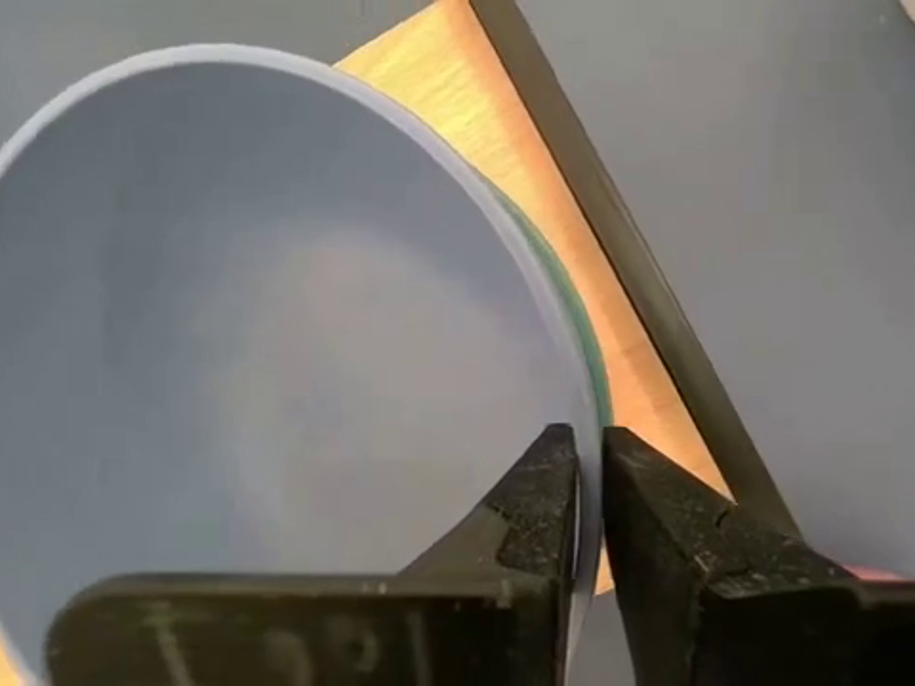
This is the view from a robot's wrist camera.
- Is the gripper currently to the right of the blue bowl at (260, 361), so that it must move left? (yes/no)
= yes
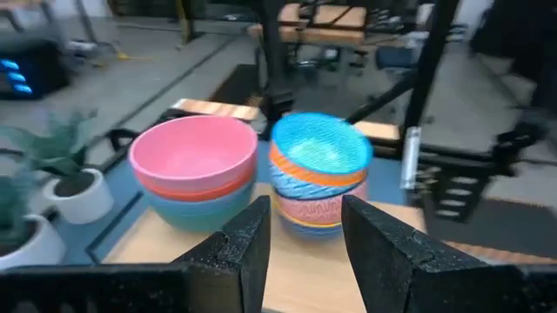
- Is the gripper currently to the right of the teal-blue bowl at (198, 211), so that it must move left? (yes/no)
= yes
